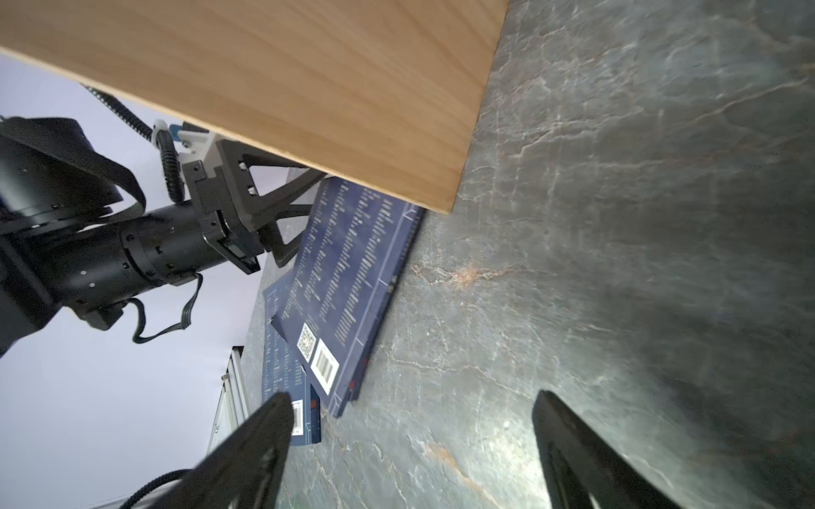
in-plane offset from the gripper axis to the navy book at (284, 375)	Left by 14.5 cm / down by 19.0 cm.
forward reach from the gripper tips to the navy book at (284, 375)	17.3 cm.
